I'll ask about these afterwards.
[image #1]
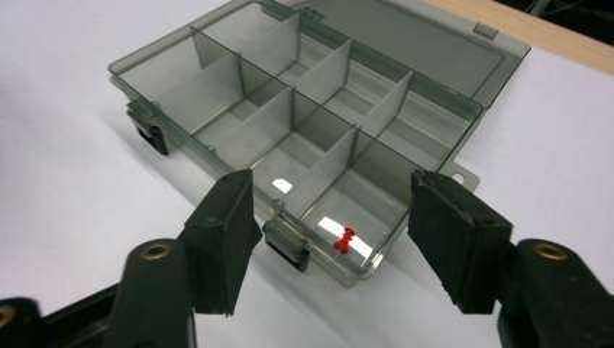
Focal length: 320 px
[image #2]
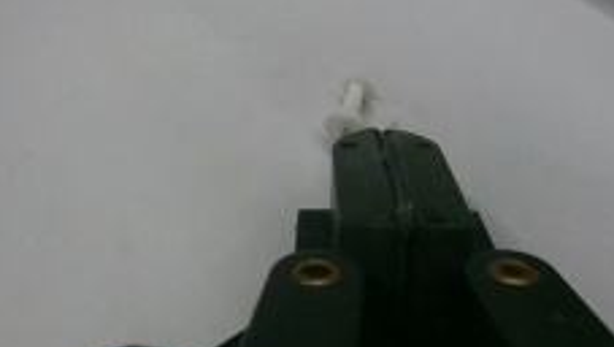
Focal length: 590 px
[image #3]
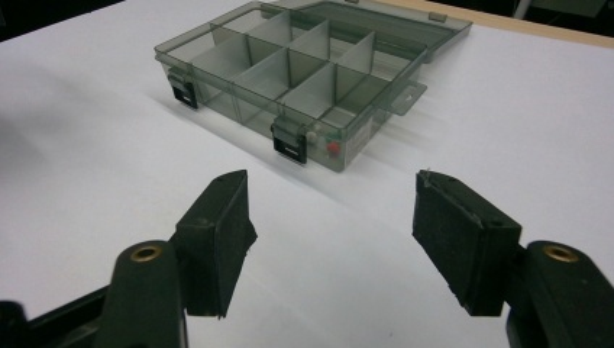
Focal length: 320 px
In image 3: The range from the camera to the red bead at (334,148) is 20 cm.
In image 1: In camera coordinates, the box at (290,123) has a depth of 21 cm.
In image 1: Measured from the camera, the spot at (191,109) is 20 cm away.
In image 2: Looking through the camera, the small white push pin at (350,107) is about 12 cm away.
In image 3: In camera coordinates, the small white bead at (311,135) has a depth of 20 cm.
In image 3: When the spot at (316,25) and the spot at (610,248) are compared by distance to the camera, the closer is the spot at (610,248).
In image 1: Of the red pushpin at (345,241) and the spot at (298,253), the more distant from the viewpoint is the red pushpin at (345,241).
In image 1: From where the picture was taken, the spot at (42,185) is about 19 cm away.
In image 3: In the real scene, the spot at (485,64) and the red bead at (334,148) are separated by 21 cm, point to point.
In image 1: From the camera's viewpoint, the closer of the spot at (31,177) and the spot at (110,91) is the spot at (31,177).
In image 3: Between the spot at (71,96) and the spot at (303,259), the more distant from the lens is the spot at (71,96).
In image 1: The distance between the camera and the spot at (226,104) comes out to 23 cm.
